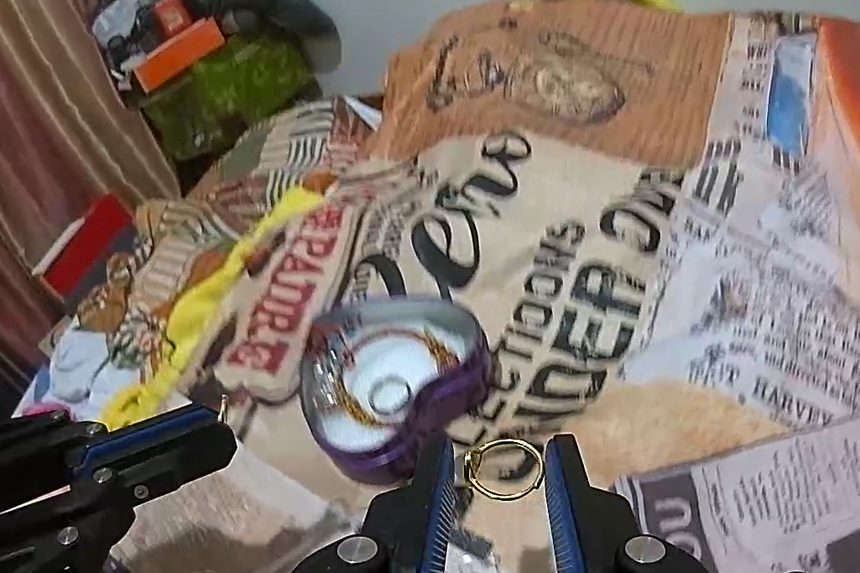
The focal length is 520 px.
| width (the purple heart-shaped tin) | 10.2 cm |
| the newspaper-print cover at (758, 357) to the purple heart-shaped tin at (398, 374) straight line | 18.1 cm |
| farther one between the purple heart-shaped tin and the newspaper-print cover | the purple heart-shaped tin |
